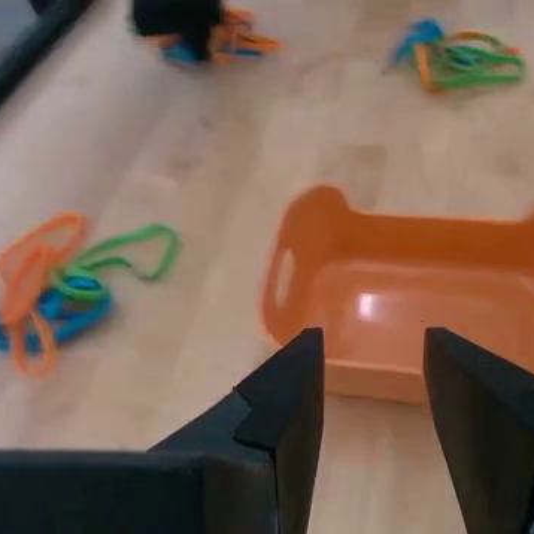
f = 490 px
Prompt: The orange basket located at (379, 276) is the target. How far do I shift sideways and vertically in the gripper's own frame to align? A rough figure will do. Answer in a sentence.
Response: You'd move 2 cm to the right and 4 cm down.

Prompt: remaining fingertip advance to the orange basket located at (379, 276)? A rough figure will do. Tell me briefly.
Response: 17 cm.

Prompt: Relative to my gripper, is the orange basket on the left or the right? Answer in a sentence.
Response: I'm going with right.

